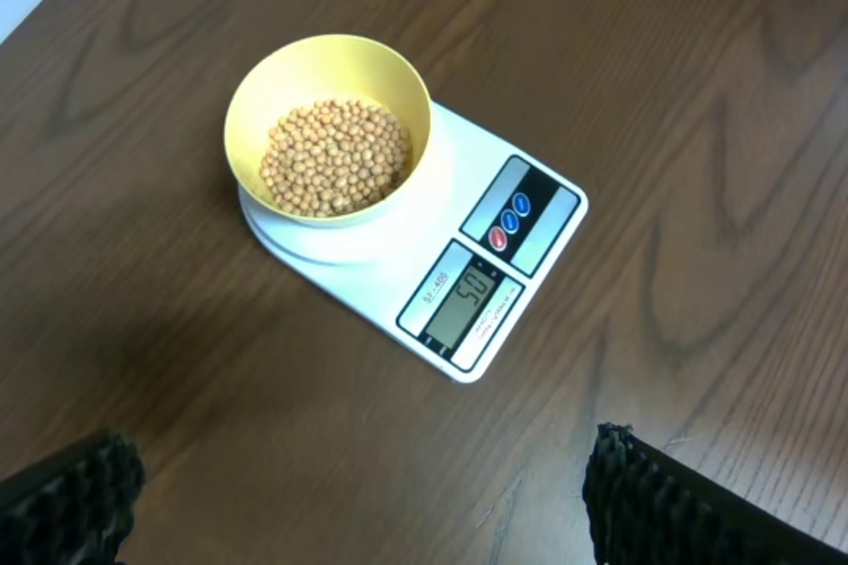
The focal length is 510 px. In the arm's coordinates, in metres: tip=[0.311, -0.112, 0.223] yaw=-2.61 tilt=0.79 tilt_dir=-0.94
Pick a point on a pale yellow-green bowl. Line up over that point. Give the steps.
Pale yellow-green bowl: pixel (325, 68)
Spot straight below the gripper: (401, 459)
Gap right in the picture ≈ -0.042 m
Gap up in the picture ≈ 0.231 m
Picture right, in the arm's axes = (cos(yaw), sin(yaw)) = (cos(-2.61), sin(-2.61)) = (-0.862, -0.507)
Picture up, in the arm's axes = (-sin(yaw), cos(yaw)) = (0.507, -0.862)
Move = gap right × picture right + gap up × picture up = -0.042 × (-0.862, -0.507) + 0.231 × (0.507, -0.862) = (0.153, -0.178) m
Target = tip + move = (0.311, -0.112) + (0.153, -0.178) = (0.464, -0.290) m
Distance to move = √(0.153² + (-0.178)²) = 0.235 m
Lined up before moving (within 0.02 m)? 0.235 ≥ 0.02, so no
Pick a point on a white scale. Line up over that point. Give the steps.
White scale: pixel (437, 269)
Spot straight below the gripper: (401, 459)
Gap right in the picture ≈ 0.025 m
Gap up in the picture ≈ 0.113 m
Picture right, in the arm's axes = (cos(yaw), sin(yaw)) = (cos(-2.61), sin(-2.61)) = (-0.862, -0.507)
Picture up, in the arm's axes = (-sin(yaw), cos(yaw)) = (0.507, -0.862)
Move = gap right × picture right + gap up × picture up = 0.025 × (-0.862, -0.507) + 0.113 × (0.507, -0.862) = (0.036, -0.110) m
Target = tip + move = (0.311, -0.112) + (0.036, -0.110) = (0.347, -0.222) m
Distance to move = √(0.036² + (-0.110)²) = 0.116 m
Lined up before moving (within 0.02 m)? 0.116 ≥ 0.02, so no
